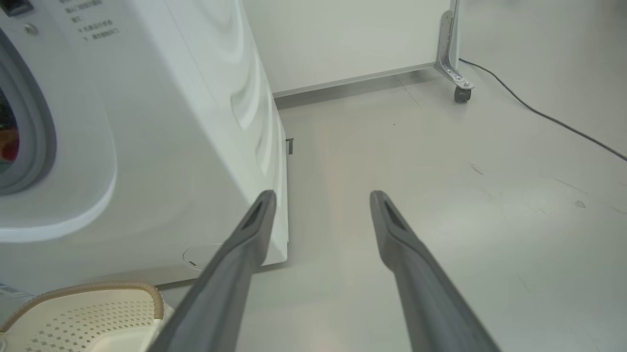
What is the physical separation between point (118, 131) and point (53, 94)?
2.48 inches

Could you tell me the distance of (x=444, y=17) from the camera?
69.4cm

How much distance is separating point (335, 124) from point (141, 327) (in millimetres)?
659

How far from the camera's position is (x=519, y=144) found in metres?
0.568

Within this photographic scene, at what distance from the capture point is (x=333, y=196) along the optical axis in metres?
0.554

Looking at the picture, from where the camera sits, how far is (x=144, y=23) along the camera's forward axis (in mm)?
166

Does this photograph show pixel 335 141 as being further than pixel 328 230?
Yes

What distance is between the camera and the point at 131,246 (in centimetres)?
34.2

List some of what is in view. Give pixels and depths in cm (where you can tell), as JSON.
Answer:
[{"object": "washing machine", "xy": [171, 122], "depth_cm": 21.7}, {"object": "dark cable", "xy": [545, 116]}, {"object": "caster", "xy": [460, 93], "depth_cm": 71.4}]

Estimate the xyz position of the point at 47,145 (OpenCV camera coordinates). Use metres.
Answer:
(-0.269, -0.030, 0.235)

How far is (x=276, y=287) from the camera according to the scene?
0.427 meters

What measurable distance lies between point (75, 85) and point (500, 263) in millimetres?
593

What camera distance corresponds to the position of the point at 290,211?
0.543m

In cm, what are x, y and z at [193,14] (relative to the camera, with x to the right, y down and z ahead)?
(-11.9, -16.2, 23.9)

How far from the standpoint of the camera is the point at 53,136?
23.1cm

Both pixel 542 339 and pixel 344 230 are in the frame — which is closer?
pixel 542 339

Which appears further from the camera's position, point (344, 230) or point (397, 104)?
point (397, 104)

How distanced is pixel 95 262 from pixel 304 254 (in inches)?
13.24
